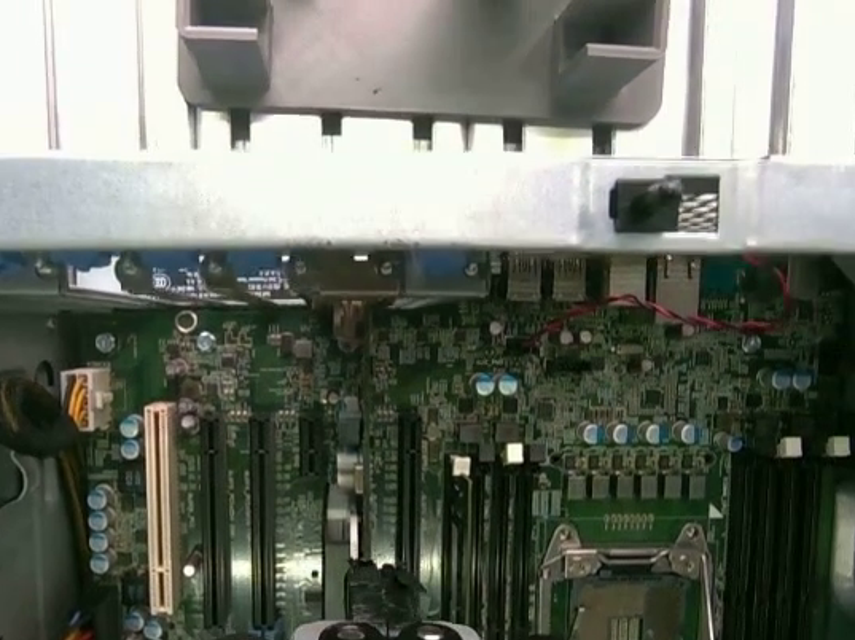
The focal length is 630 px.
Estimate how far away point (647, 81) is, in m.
0.269
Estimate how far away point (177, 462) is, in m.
0.263
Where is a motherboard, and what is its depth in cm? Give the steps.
Pixel: (538, 449)
Edges: (88, 472), (819, 477)
Apparent size = √((819 − 88)² + (477 − 472)²) = 731 px
Physical size ≈ 31.2 cm
Distance = focal length × physical size / apparent size = 630 × 31.2 / 731 = 26.9 cm
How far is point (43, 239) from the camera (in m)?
0.108
